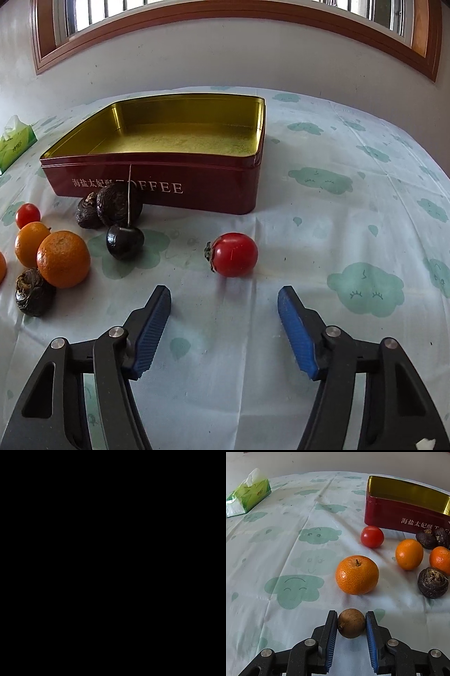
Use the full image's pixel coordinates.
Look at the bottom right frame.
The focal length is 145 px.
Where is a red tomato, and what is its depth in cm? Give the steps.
Position in the image: (372, 536)
Opposite edges: (361, 533), (384, 541)
Size in pixels = sqrt((384 - 361)**2 + (541 - 533)**2) = 24 px
Real size ~ 3.1 cm
Distance from the camera = focal length * real size / size in pixels = 145 * 3.1 / 24 = 18.7 cm
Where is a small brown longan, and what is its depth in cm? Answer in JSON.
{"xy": [351, 623], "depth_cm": 10.9}
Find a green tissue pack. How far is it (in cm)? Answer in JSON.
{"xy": [246, 494], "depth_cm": 25.2}
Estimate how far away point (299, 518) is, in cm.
23.8
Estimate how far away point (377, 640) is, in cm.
7.8
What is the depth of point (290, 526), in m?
0.223
